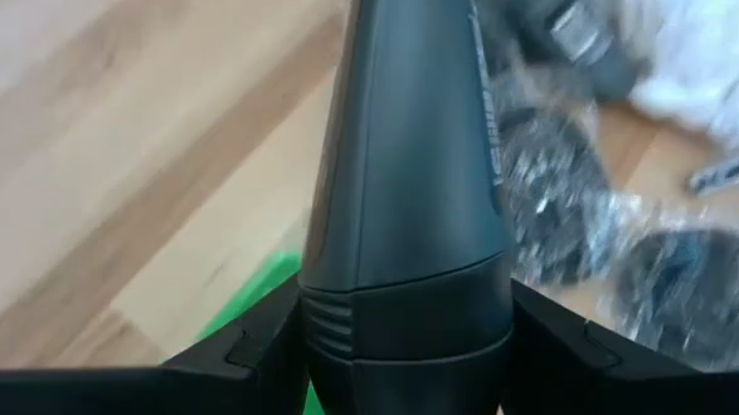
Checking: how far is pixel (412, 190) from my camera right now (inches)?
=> ~2.5 inches
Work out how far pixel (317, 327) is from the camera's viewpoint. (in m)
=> ~0.072 metres
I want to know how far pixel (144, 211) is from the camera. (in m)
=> ~0.207 metres
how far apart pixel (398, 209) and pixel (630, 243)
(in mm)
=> ~211 millimetres
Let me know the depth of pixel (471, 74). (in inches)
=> ~2.6 inches
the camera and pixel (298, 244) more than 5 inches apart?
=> yes
